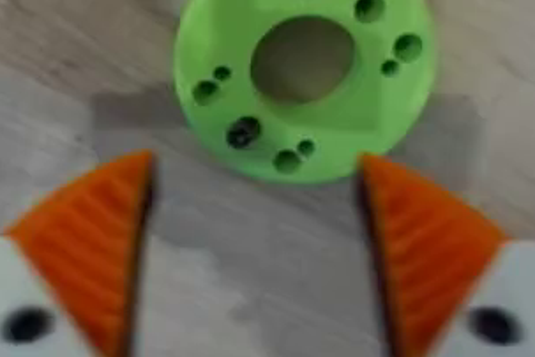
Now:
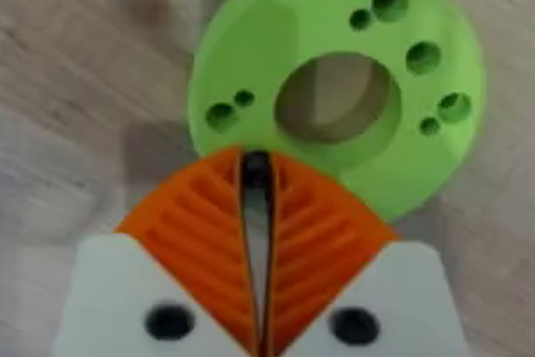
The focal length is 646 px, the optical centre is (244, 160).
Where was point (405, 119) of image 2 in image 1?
[365, 75]
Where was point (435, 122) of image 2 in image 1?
[392, 77]
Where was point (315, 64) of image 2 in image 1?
[285, 23]
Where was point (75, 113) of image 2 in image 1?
[71, 72]
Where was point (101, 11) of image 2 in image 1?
out of view
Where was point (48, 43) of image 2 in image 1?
[46, 7]
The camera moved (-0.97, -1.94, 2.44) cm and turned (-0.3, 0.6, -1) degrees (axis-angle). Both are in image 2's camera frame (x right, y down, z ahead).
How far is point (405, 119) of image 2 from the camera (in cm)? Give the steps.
Same point in image 1: (365, 75)
Lens distortion: small
With the camera's turn undone = (365, 75) rotated by (0.3, -0.6, 1) degrees = (360, 74)
Shift in x = 360 - 405 = -45 px
Pixels from centre = 360 - 244 = 116 px
Depth = (focal length * move right - pixels from centre * move ahead) / shift = (646 * (-0.97) - 116 * 2.44) / (-45) = (-626.62 - 283.04) / (-45) = -909.66 / (-45) = 20.2 cm
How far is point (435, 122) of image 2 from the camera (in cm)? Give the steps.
Same point in image 1: (392, 77)
Lens distortion: small
With the camera's turn undone = (392, 77) rotated by (0.3, -0.6, 1) degrees = (386, 76)
Shift in x = 386 - 435 = -49 px
Pixels from centre = 386 - 244 = 142 px
Depth = (focal length * move right - pixels from centre * move ahead) / shift = (646 * (-0.97) - 142 * 2.44) / (-49) = (-626.62 - 346.48) / (-49) = -973.1 / (-49) = 19.9 cm
